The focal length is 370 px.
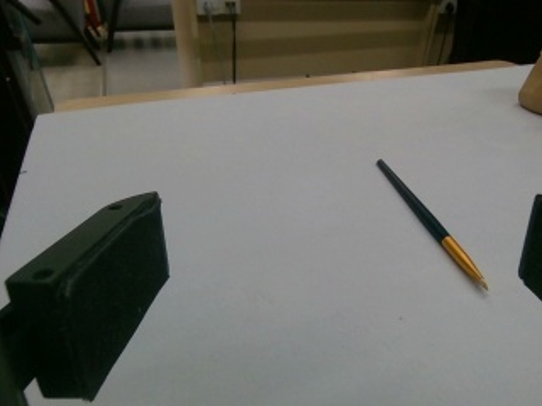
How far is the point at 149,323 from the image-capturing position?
18.2cm

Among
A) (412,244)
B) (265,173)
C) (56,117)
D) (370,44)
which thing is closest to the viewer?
(412,244)

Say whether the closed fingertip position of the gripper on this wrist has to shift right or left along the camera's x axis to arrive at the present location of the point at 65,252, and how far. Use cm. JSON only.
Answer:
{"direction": "left", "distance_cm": 5.7}

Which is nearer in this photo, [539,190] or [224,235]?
[224,235]

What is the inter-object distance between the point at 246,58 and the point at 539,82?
4.558 feet

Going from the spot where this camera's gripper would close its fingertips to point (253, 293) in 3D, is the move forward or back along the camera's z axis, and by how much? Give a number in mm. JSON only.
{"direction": "forward", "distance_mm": 86}

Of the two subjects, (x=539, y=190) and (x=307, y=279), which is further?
(x=539, y=190)

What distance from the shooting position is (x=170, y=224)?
0.803 ft

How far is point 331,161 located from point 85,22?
3859 mm

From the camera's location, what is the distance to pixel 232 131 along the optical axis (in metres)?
0.362

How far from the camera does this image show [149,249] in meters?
0.087

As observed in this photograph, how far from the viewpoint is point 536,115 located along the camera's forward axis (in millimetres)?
408

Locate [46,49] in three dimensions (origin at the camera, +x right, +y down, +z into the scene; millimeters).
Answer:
(-2009, -1382, 3488)

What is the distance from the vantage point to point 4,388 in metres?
0.047

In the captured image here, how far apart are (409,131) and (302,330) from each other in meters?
0.268

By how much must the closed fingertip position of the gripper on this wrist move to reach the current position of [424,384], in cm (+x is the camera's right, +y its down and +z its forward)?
(4.6, 7.6, 4.2)

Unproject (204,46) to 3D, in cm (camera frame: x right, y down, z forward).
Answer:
(-27.2, -64.6, 154.3)

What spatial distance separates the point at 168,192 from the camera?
27.5cm

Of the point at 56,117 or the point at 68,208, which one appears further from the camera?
the point at 56,117

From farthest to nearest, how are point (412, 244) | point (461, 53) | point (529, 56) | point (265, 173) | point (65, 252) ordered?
1. point (461, 53)
2. point (529, 56)
3. point (265, 173)
4. point (412, 244)
5. point (65, 252)

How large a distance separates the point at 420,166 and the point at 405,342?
18.1cm

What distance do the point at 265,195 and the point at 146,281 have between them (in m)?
0.189

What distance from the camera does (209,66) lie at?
5.235 ft

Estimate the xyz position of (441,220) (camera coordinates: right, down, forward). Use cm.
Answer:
(11.8, 1.2, 24.4)

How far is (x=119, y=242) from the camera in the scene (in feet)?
0.247

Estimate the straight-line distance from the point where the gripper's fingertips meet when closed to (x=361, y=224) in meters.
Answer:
0.138

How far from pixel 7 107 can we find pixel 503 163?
4.537ft
